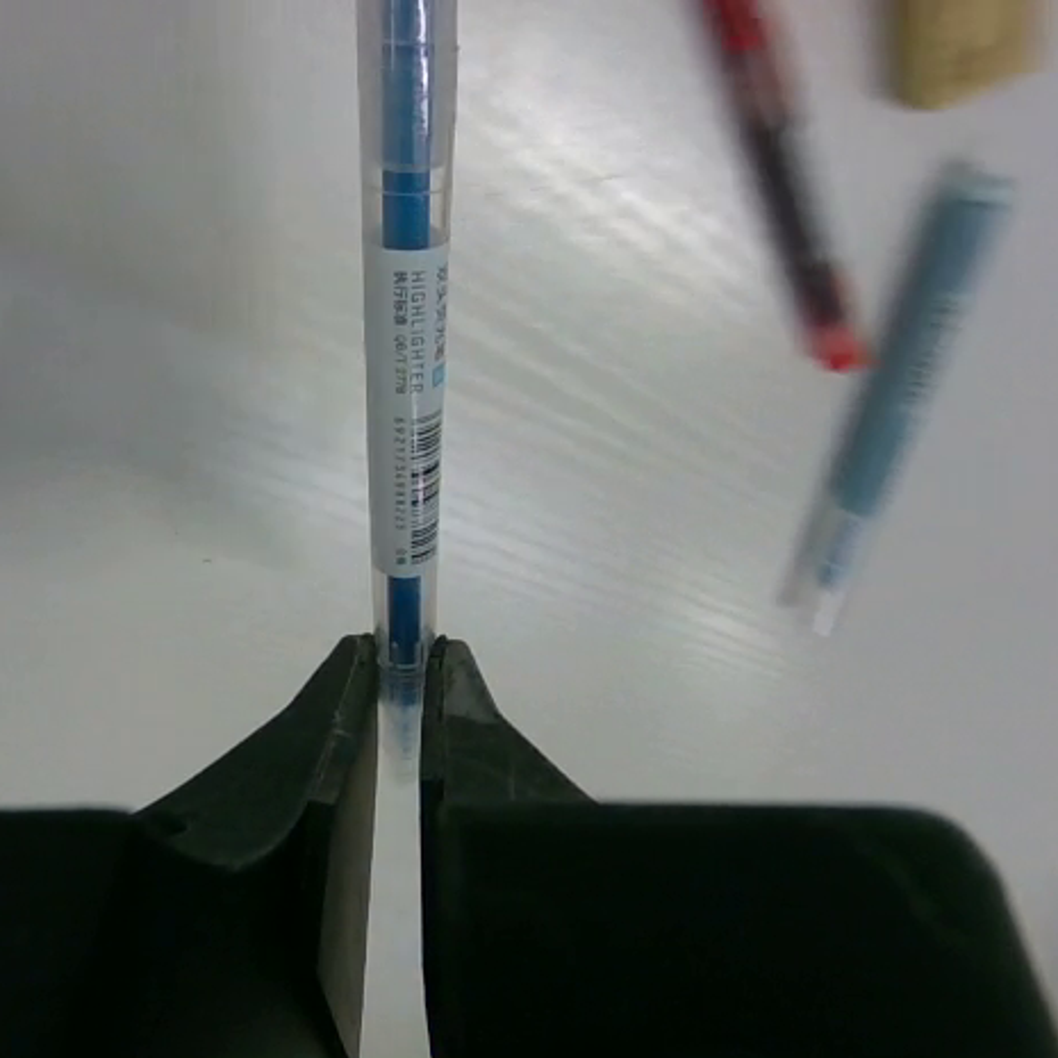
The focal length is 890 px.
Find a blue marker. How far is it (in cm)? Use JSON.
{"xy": [963, 217], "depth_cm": 18.2}
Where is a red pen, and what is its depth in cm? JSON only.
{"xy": [781, 171], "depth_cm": 17.1}
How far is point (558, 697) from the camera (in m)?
0.25
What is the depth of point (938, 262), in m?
0.19
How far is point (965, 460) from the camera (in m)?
0.23
